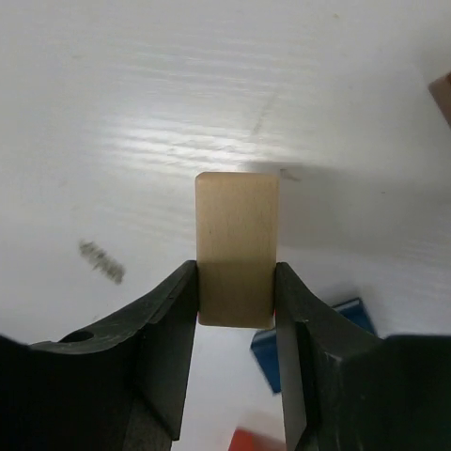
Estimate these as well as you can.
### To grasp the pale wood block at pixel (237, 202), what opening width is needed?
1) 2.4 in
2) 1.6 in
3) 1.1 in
3)

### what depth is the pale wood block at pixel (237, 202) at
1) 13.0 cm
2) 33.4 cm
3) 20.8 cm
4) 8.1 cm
1)

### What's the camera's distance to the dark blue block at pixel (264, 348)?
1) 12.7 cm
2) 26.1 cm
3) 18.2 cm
3)

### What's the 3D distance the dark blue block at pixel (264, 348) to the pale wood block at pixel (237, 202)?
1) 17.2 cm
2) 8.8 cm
2)

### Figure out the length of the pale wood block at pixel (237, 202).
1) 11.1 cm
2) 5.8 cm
2)

